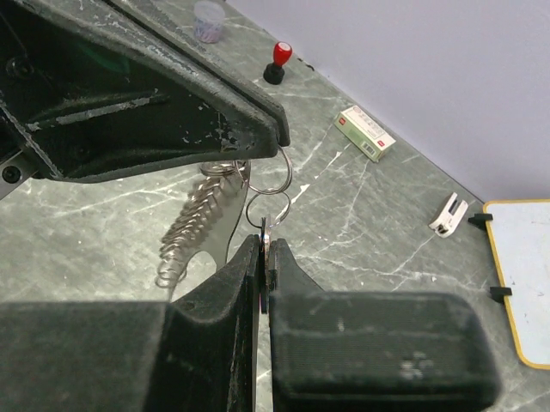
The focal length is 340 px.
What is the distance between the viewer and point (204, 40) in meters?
0.677

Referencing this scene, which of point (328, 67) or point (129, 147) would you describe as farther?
point (328, 67)

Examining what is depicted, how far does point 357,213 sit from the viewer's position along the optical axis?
0.574 meters

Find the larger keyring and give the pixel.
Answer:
(277, 174)

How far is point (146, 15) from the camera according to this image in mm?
101

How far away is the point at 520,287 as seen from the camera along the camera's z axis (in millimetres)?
556

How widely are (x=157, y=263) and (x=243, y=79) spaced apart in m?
0.359

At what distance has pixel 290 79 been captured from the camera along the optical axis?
70.9 centimetres

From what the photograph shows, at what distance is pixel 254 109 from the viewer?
102 mm

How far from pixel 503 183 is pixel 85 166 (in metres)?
0.773

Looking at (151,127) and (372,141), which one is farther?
(372,141)

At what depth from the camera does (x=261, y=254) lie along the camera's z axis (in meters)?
0.121

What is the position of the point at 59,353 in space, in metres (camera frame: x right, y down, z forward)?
(-0.020, 0.014, 0.031)

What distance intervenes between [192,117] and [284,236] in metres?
0.407

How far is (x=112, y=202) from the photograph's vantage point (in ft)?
1.449

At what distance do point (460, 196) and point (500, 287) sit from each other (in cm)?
21.2

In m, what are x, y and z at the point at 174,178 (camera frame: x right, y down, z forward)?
(-0.157, -0.037, 0.492)

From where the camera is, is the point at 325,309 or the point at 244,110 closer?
the point at 325,309
